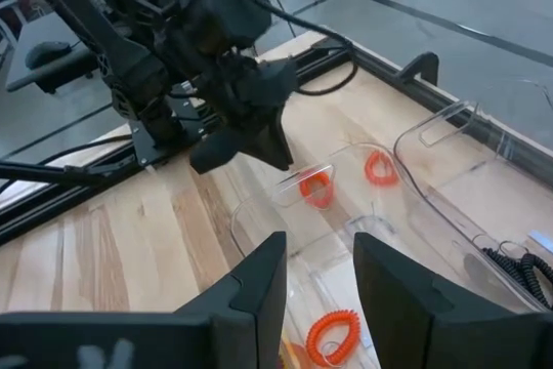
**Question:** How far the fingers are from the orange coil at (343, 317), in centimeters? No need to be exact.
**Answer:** 25

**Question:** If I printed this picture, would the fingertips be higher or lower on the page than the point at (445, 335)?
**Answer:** higher

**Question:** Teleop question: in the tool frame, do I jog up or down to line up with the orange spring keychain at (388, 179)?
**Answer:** down

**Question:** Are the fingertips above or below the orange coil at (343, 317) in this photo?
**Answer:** above

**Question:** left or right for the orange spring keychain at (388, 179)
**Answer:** right

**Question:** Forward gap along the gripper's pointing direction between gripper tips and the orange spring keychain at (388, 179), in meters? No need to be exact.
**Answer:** 0.31

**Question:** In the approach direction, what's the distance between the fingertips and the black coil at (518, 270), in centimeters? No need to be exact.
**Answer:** 16

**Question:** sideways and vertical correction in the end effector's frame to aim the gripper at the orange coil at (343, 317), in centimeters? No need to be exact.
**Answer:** right: 4, then down: 18

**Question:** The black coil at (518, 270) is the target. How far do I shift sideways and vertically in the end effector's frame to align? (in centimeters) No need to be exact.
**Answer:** right: 20, then down: 12

